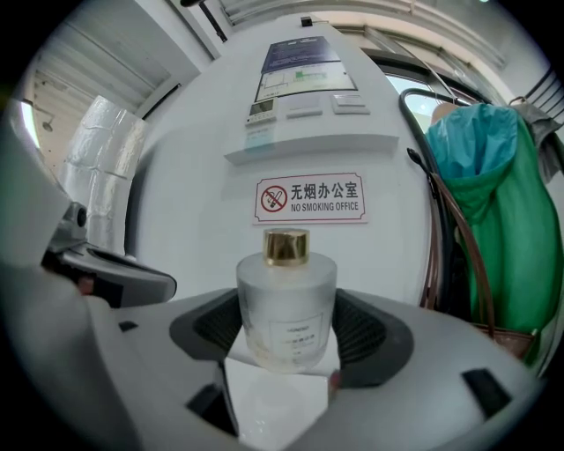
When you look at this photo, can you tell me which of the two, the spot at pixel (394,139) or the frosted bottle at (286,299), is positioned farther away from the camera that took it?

the spot at pixel (394,139)

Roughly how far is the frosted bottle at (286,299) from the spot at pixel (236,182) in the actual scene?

347 millimeters

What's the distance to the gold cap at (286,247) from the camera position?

70 millimeters

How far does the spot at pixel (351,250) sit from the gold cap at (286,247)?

225 millimeters

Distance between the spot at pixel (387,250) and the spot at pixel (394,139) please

240 millimeters

